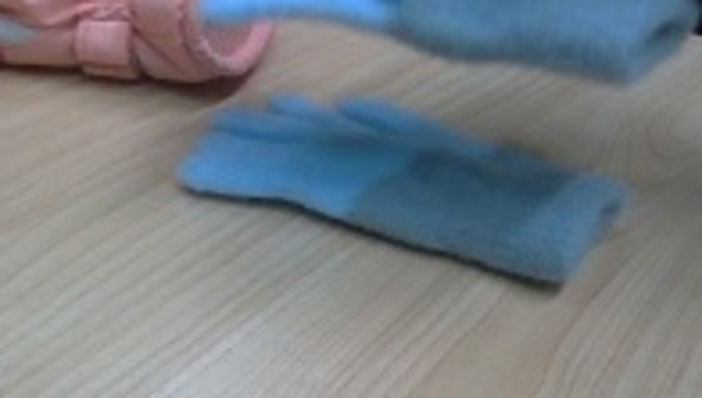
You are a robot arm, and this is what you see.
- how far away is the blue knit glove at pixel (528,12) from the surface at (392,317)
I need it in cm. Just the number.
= 8.7
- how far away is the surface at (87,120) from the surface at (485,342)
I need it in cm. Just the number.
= 16.7
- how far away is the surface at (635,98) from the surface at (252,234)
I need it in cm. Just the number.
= 20.2
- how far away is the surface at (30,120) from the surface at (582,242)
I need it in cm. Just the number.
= 19.4
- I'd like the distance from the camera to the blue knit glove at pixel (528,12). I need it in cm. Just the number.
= 20.9
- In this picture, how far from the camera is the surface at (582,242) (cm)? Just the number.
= 23.2
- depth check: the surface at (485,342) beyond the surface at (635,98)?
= No.
